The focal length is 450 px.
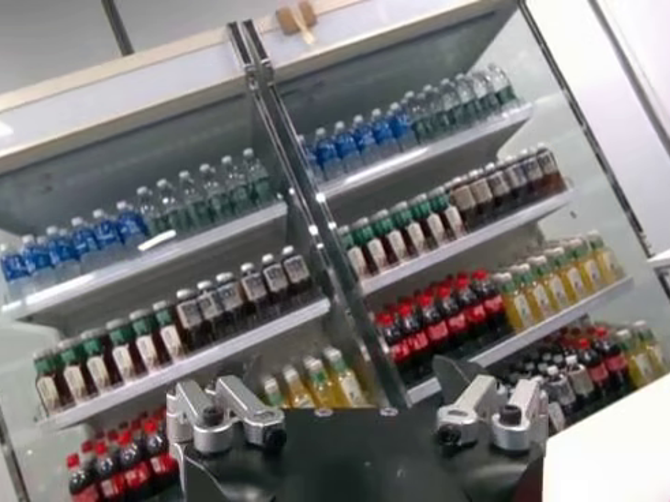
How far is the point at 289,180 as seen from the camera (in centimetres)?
128.6

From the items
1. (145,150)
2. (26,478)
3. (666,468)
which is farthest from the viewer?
(145,150)

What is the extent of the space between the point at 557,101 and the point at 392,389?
1.091 metres

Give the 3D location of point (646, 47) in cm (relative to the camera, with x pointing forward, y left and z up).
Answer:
(250.2, -171.2, 112.3)

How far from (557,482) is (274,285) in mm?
955

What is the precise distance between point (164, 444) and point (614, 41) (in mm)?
2716

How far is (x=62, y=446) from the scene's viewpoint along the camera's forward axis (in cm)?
120.4

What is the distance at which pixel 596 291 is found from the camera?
1499mm

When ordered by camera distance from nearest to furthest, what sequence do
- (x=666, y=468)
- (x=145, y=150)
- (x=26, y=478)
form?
(x=666, y=468), (x=26, y=478), (x=145, y=150)

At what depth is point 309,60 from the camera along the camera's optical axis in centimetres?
135.4

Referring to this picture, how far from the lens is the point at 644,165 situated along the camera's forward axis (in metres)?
2.289

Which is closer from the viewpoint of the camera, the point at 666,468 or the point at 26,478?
the point at 666,468

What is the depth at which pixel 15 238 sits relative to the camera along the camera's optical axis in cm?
142.6

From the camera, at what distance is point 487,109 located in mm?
1605

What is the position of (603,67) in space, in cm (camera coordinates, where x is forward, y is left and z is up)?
(236.0, -139.8, 95.5)

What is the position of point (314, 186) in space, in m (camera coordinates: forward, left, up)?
(1.309, 0.061, 0.188)

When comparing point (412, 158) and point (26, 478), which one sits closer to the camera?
point (26, 478)

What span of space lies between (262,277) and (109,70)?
2.334 ft

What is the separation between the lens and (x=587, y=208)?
158.0 centimetres

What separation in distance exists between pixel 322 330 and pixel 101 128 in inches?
36.53

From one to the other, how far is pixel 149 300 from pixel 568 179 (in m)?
1.509

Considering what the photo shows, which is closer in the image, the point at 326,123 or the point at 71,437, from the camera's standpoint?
the point at 71,437

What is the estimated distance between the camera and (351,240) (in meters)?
1.431
